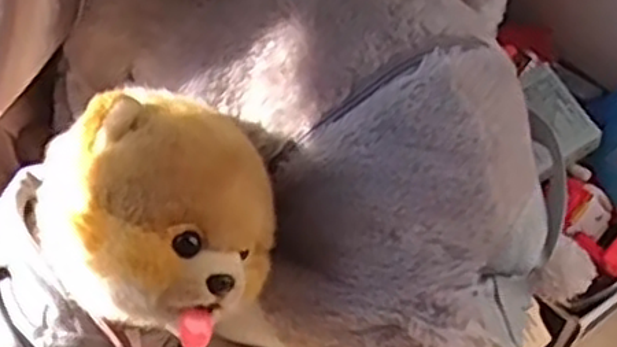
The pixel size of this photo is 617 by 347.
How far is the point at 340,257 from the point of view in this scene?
499mm

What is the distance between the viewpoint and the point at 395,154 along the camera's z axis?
485mm

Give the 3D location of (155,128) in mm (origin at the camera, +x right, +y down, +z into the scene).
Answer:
(-80, -23, 456)

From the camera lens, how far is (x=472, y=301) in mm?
495

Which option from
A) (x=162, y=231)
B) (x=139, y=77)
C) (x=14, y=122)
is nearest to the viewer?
(x=162, y=231)

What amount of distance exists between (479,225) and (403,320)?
0.228ft

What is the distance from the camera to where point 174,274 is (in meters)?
0.445

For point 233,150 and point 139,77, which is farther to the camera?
point 139,77

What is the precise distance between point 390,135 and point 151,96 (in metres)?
0.135

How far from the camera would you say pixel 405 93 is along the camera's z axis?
0.484 m

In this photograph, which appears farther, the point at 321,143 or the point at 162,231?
the point at 321,143

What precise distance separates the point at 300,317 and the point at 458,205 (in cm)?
11.3

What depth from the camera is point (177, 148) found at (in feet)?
1.492

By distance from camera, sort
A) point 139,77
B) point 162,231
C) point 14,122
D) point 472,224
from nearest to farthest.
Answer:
point 162,231
point 472,224
point 139,77
point 14,122

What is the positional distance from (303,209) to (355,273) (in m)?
0.049

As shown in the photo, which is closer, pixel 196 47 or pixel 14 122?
pixel 196 47

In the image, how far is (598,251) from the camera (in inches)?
23.65

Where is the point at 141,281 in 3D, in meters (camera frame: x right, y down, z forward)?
(-0.086, 0.056, 0.441)

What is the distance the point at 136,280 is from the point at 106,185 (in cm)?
5.1

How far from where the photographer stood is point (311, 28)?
0.502 meters

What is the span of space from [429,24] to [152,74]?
0.171 metres

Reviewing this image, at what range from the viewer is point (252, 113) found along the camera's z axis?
0.526m

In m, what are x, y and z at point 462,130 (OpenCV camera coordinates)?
(0.086, -0.023, 0.483)
